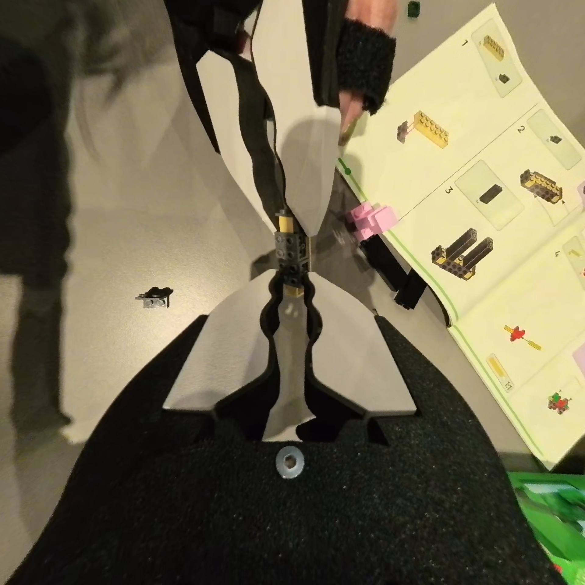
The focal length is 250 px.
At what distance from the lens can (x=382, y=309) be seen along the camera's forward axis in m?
0.211

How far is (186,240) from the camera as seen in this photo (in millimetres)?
181

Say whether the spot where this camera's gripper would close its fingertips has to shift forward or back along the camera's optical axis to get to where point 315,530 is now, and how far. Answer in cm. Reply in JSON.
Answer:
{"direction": "back", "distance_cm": 10.2}

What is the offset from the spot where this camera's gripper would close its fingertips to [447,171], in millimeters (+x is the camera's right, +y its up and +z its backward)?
(126, 89, -58)

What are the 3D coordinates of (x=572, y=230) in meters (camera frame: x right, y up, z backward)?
(0.257, 0.057, -0.225)

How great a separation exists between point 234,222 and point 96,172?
9.6 centimetres

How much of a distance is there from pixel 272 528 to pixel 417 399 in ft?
0.149

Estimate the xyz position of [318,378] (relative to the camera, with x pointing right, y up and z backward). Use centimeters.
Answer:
(0.8, -2.5, -7.1)

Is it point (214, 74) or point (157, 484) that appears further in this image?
point (214, 74)

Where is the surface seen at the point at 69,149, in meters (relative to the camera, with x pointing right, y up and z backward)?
(-0.148, 0.095, -0.163)

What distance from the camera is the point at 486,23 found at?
19.2 cm

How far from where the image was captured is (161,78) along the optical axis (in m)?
0.165

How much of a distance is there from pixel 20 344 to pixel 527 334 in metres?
0.419

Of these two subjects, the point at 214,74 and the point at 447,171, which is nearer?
the point at 214,74

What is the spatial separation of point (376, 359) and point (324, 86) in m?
0.095

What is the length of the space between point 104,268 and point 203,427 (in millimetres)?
168

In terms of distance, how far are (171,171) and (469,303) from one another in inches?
10.01

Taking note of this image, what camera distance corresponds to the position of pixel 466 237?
0.655 feet

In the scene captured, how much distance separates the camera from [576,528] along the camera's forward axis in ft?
0.647

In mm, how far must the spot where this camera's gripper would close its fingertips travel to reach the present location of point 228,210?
80

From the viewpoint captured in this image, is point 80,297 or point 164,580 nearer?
point 164,580

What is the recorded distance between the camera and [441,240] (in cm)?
19.9

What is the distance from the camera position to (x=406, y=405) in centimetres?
6.4

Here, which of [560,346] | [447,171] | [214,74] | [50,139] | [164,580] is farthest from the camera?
[560,346]

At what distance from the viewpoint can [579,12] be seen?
20.3 centimetres

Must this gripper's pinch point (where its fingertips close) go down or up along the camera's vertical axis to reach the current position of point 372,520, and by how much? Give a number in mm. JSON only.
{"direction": "down", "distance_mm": 49}

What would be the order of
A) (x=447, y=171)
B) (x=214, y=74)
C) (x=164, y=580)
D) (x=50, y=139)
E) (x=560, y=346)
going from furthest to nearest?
1. (x=560, y=346)
2. (x=447, y=171)
3. (x=50, y=139)
4. (x=214, y=74)
5. (x=164, y=580)
